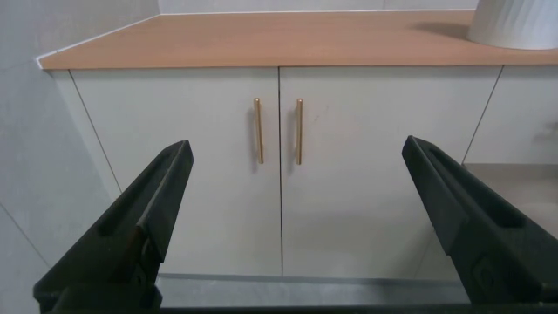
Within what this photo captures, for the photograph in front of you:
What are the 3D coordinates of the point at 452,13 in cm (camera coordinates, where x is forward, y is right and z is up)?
(85.1, 52.7, 44.5)

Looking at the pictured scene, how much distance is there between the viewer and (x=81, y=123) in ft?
1.904

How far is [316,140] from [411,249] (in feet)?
1.445

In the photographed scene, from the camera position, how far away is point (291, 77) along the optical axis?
1.655 ft

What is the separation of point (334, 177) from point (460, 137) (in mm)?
264

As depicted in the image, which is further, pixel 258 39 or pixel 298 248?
pixel 298 248

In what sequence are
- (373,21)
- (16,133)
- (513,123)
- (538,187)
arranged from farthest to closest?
(373,21) > (538,187) > (513,123) > (16,133)

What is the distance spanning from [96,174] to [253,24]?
53.5cm

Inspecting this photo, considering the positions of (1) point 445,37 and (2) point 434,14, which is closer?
(1) point 445,37

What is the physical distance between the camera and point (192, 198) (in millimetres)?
685

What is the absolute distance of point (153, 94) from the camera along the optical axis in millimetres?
535

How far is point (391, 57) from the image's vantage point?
0.471m

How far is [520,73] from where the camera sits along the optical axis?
1.604ft

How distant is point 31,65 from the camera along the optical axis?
497mm

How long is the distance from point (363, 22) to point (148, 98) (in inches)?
22.85

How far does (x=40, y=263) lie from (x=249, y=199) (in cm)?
42.1

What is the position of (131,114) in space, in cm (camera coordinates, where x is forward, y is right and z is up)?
(56.2, -28.9, 9.1)

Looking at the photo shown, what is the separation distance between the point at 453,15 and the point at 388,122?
0.549 meters

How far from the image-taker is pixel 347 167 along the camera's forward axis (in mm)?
617

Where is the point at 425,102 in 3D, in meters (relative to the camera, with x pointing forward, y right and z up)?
(0.524, 0.274, 0.108)

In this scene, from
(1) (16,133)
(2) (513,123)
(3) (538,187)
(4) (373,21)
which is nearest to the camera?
(1) (16,133)

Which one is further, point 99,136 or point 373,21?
point 373,21

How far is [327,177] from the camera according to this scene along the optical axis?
63.5 centimetres
